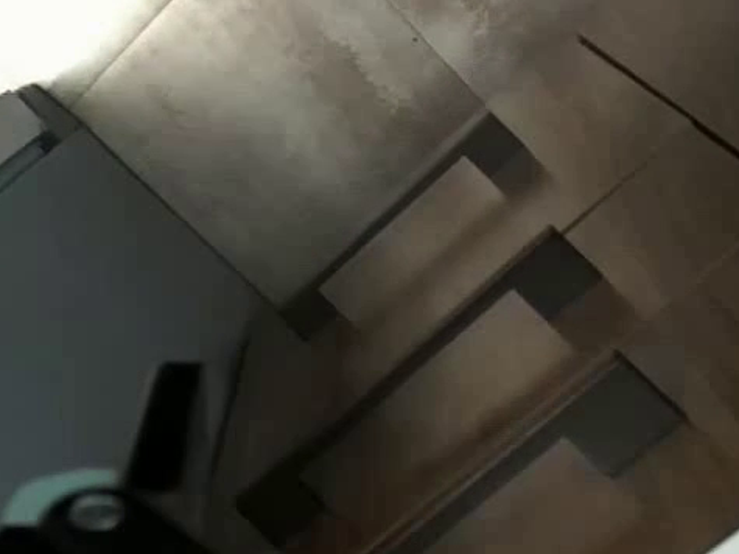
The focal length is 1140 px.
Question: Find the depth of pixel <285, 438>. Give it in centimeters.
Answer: 73.4 cm

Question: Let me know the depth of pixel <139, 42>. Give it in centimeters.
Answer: 110.2 cm

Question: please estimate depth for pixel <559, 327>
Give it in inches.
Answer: 21.7 in

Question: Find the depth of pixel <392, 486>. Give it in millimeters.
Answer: 548 mm

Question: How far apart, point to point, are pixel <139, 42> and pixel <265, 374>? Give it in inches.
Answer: 15.5 in

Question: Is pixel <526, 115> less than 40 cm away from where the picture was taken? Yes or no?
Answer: No

